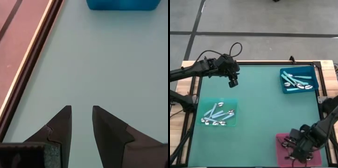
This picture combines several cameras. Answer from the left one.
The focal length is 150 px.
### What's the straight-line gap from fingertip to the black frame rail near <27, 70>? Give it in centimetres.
The black frame rail near <27, 70> is 28.5 centimeters away.

